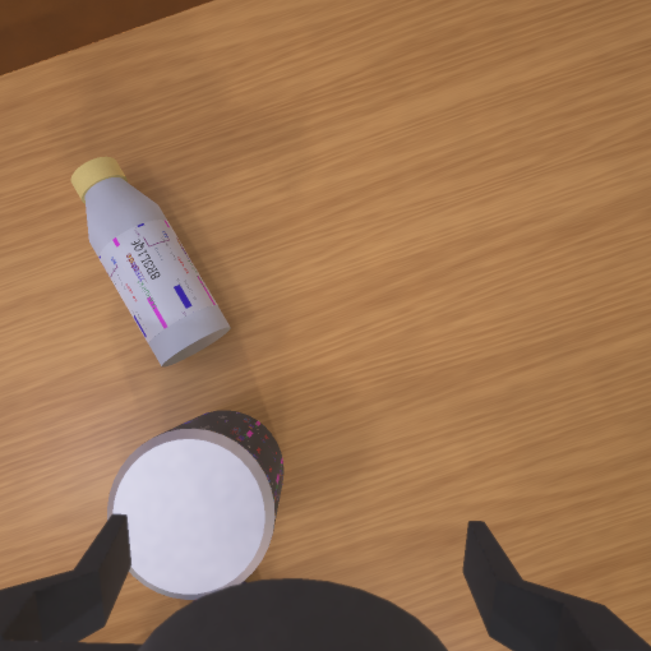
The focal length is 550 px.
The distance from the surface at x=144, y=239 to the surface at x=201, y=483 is 14.5 cm.
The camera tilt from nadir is 5°.
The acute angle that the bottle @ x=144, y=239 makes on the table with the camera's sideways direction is 59°.
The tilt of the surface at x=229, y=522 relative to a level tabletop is 0°.
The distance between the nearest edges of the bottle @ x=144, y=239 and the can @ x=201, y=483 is 3.5 cm.
